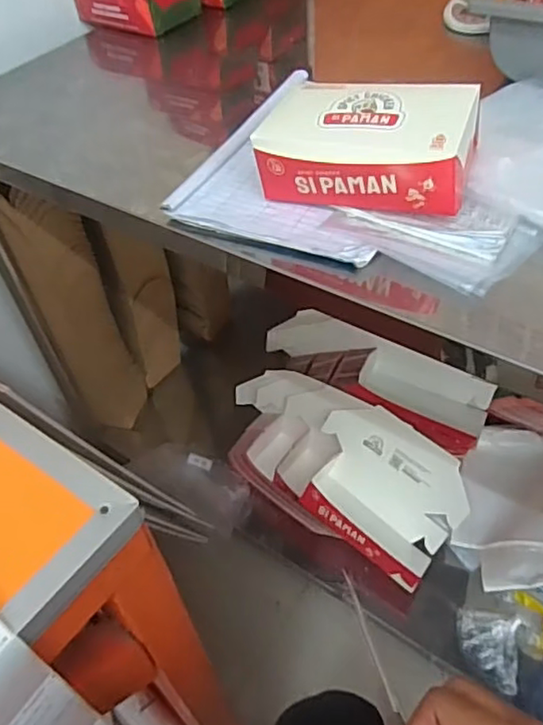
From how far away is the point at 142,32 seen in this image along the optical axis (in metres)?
0.920

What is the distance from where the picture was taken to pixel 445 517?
1131mm

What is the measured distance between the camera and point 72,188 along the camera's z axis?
0.662 meters

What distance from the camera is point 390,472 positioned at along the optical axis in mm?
1130

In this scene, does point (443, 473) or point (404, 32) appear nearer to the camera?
point (404, 32)

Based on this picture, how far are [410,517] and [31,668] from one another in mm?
895

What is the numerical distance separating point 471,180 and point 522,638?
80.5 centimetres

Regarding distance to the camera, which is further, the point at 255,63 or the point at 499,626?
the point at 255,63

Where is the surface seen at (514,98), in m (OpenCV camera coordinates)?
(0.263, -0.287, 0.653)

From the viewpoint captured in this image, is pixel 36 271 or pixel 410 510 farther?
pixel 410 510

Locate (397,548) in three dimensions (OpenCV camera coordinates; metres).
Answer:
(0.227, 0.333, 1.132)

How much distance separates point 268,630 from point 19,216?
0.845 m

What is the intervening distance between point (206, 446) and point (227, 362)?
0.221 metres

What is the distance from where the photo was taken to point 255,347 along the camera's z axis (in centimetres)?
158.3

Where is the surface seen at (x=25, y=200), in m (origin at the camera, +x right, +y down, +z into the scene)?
(-0.357, -0.236, 0.895)

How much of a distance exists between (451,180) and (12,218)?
0.674 metres

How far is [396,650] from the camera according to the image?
1033 mm

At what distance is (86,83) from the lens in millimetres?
857

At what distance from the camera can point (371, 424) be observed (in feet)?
3.602

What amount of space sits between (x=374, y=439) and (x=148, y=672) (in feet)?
2.266

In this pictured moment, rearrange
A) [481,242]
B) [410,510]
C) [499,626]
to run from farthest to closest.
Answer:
[410,510] → [499,626] → [481,242]

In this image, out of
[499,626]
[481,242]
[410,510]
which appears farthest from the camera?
[410,510]

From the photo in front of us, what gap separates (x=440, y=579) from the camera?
1706mm
